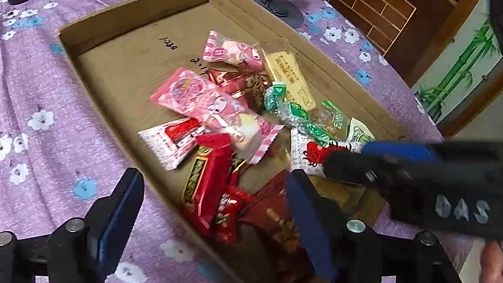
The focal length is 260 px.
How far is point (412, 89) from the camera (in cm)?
87.3
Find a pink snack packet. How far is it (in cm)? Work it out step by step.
Location: (186, 92)
Edge pixels: (167, 80), (268, 146)
Span in the image = √((268 - 167)² + (146 - 80)²) = 121 px
Actual span ≈ 9.4 cm
Depth = focal length × actual span / span in the image = 260 × 9.4 / 121 = 20.2 cm
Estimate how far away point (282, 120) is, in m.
0.217
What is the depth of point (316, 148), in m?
0.201
